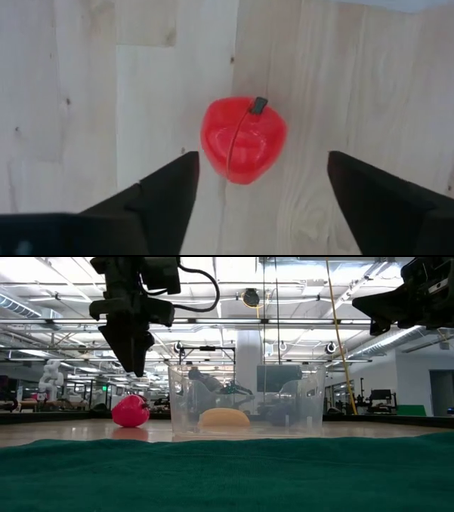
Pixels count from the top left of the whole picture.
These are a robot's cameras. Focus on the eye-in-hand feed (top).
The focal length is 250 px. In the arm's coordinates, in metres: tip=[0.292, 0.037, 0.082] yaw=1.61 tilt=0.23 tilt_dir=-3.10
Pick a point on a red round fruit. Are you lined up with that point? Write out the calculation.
Red round fruit: at (243, 139)
Where the gripper would land: (260, 143)
Error right in the picture ≈ -0.010 m
Error up in the picture ≈ 0.002 m
Picture right, in the arm's axes = (cos(yaw), sin(yaw)) = (cos(1.61), sin(1.61)) = (-0.039, 0.999)
Picture up, in the arm's axes = (-sin(yaw), cos(yaw)) = (-0.999, -0.039)
Move = error right * picture right + error up * picture up = -0.010 * (-0.039, 0.999) + 0.002 * (-0.999, -0.039) = (-0.002, -0.010) m
Goal = tip + move = (0.292, 0.037) + (-0.002, -0.010) = (0.290, 0.027) m
Distance to move = sqrt((-0.002)^2 + (-0.010)^2) = 0.010 m
Lined up (within 0.02 m)? 0.010 < 0.02, so yes
